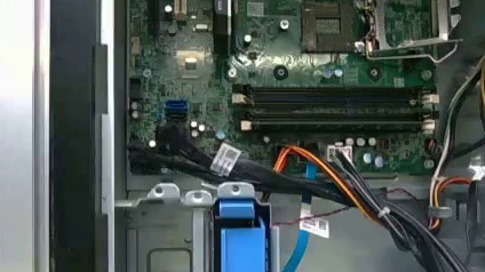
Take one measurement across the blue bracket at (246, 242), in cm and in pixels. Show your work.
Real span ≈ 2.2 cm
Endpoints: (221, 242), (265, 242)
Span in the image = 265 - 221 = 44 px
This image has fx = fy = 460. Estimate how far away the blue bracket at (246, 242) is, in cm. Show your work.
Depth = focal length × real span / span in the image = 460 × 2.2 / 44 = 23.0 cm
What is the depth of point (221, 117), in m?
0.355
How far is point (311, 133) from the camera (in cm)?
35.1
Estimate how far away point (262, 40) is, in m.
0.359
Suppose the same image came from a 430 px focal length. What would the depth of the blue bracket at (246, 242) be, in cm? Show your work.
Depth = focal length × real span / span in the image = 430 × 2.2 / 44 = 21.5 cm
